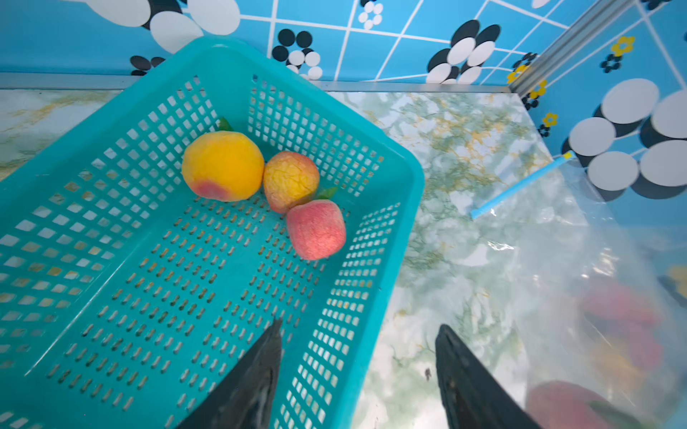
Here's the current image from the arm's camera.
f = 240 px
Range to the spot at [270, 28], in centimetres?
33.1 cm.

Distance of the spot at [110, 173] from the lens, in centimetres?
21.9 cm.

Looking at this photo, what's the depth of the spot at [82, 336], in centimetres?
21.7 cm.

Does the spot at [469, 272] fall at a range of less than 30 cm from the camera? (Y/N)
N.

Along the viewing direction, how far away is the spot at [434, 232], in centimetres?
37.6 cm.

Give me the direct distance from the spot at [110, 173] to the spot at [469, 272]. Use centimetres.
44.5 cm.

